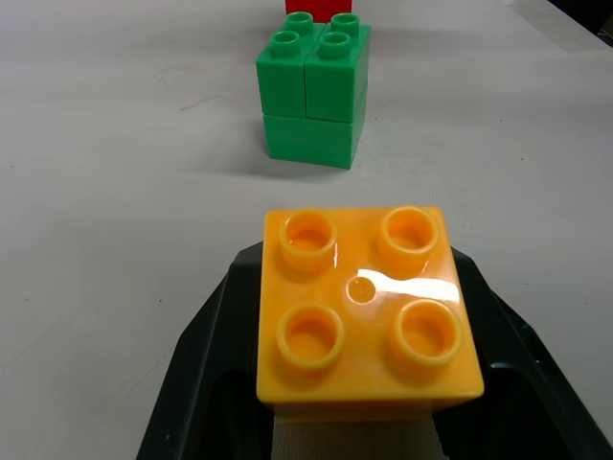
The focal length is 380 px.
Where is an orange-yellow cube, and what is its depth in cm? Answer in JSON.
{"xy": [367, 337], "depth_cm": 5.9}
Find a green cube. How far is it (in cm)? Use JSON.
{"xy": [280, 64], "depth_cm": 13.0}
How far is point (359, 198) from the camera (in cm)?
14.3
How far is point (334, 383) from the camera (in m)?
0.056
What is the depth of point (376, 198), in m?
0.142
